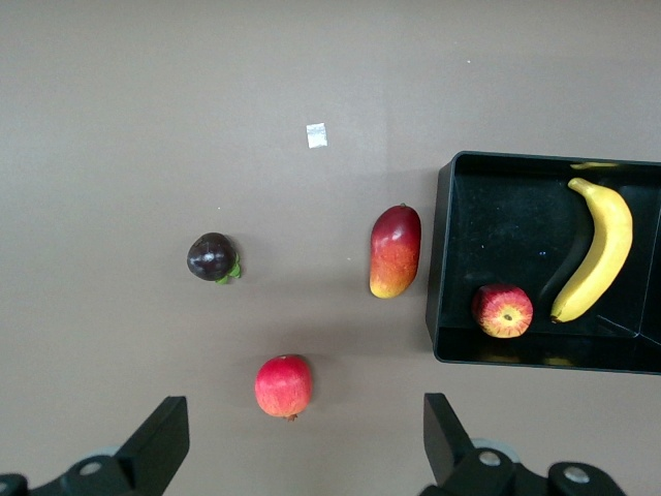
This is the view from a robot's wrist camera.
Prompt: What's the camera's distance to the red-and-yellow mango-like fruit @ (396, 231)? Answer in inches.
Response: The depth is 19.2 inches.

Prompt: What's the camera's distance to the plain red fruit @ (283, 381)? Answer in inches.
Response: The depth is 20.2 inches.

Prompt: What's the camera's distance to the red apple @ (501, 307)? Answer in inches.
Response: The depth is 19.4 inches.

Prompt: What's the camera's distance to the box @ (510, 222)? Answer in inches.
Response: The depth is 21.2 inches.

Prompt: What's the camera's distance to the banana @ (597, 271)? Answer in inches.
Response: The depth is 20.1 inches.

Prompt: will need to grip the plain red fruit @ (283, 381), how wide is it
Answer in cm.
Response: Around 7.7 centimetres across.

